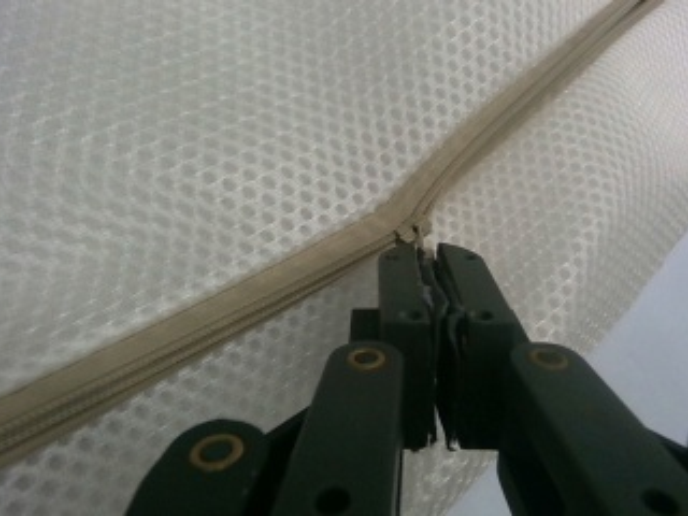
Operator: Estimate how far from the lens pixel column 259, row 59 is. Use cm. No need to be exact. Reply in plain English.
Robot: 12 cm or so.
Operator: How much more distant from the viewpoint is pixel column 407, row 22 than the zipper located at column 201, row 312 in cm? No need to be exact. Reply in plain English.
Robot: By about 5 cm.
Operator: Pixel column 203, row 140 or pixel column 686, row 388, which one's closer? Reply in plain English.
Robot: Pixel column 203, row 140 is nearer.
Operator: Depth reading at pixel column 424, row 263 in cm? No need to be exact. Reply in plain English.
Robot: 10 cm from the camera.
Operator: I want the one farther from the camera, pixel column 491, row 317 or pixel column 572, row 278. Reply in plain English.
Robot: Probably pixel column 572, row 278.
